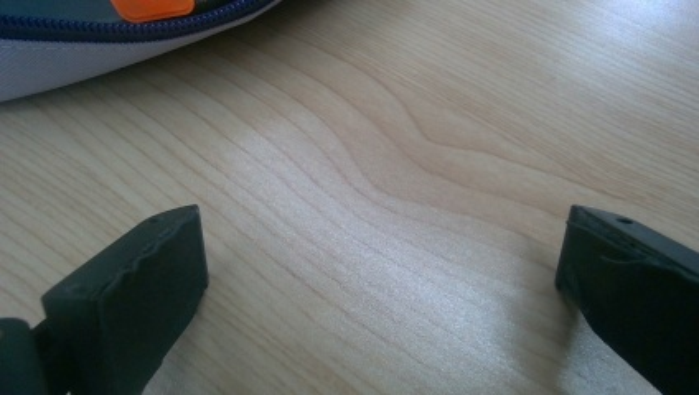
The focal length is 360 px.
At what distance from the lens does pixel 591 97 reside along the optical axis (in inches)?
4.90

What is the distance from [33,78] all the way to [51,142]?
2.0 cm

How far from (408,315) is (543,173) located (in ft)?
0.20

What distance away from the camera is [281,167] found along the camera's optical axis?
0.11 metres

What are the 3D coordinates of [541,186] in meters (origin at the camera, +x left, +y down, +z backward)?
(-0.059, -0.003, -0.109)

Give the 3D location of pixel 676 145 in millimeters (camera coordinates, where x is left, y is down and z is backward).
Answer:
(-106, -17, -115)

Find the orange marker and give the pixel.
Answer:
[154,9]

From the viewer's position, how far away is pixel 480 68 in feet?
0.43

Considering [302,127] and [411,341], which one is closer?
[411,341]

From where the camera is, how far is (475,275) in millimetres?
97

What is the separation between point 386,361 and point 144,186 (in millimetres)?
87

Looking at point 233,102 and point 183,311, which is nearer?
point 183,311

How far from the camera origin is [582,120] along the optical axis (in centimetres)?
12.0

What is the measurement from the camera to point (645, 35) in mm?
138

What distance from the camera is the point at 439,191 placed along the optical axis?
4.27 inches

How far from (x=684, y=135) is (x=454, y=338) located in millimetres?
104

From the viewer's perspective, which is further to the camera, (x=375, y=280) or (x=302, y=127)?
(x=302, y=127)

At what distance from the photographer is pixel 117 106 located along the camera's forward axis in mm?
124
